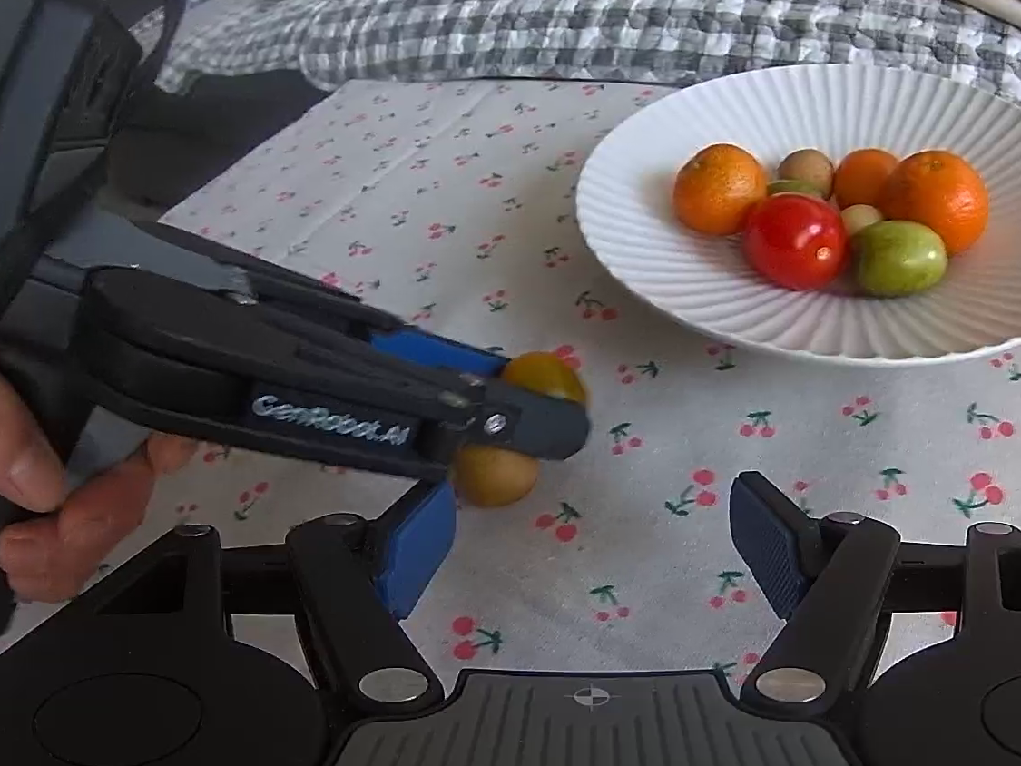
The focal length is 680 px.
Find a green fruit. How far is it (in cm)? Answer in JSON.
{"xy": [902, 256], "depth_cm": 21.4}
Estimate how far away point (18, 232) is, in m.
0.097
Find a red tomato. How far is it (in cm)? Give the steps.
Position in the image: (797, 243)
Edges: (746, 225), (845, 258)
Size in pixels = √((845 − 746)² + (258 − 225)²) = 104 px
Real size ≈ 3.7 cm
Depth = focal length × real size ÷ size in pixels = 680 × 3.7 ÷ 104 = 24.2 cm
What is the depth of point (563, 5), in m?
0.457
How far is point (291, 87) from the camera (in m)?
0.623
